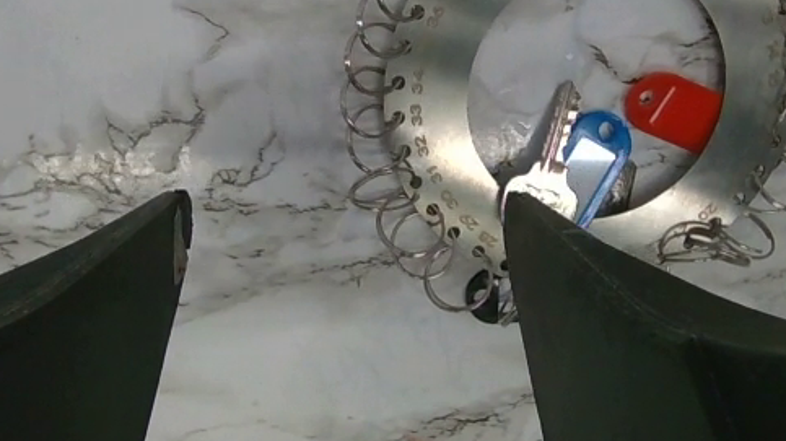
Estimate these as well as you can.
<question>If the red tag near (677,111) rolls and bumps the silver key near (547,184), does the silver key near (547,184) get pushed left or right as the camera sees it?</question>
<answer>left</answer>
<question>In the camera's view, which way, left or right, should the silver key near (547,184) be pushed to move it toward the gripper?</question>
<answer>left</answer>
